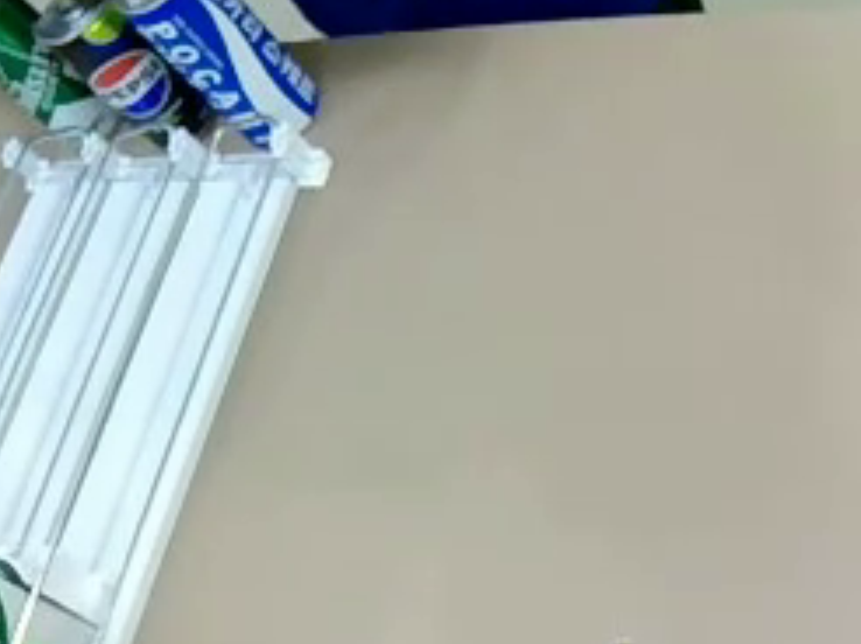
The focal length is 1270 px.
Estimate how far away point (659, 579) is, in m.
0.488
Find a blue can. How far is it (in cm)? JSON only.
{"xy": [183, 8], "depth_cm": 64.9}
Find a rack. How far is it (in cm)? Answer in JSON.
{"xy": [68, 386], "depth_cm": 72.2}
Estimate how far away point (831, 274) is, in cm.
50.9
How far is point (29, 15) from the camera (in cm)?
76.8
